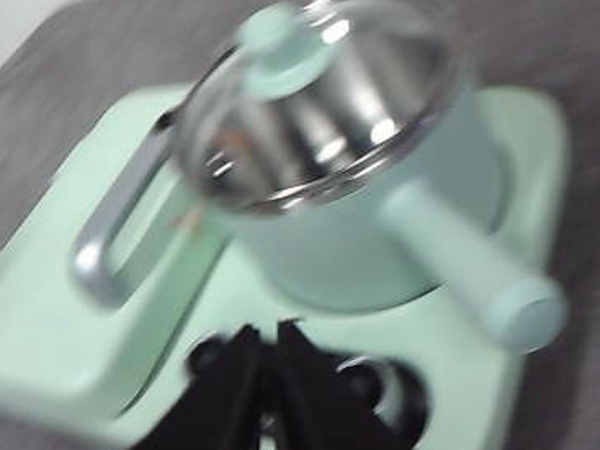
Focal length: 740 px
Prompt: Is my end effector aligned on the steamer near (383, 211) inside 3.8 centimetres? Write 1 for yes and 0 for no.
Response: 0

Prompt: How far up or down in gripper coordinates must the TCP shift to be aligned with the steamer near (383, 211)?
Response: down: 6.1 centimetres

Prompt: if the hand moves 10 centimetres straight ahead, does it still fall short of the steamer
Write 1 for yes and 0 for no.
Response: 1

